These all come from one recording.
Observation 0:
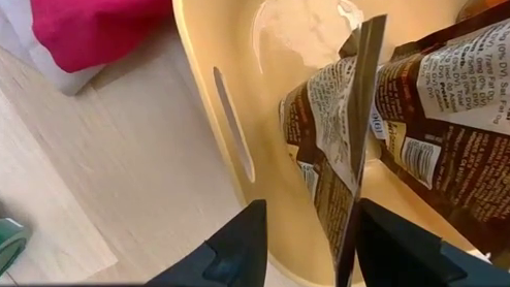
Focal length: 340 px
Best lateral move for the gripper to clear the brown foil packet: left.
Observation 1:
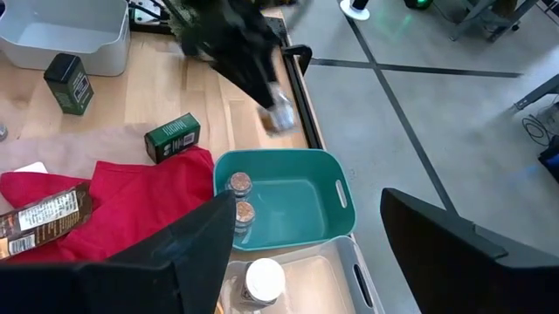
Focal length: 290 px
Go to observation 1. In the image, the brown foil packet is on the left.
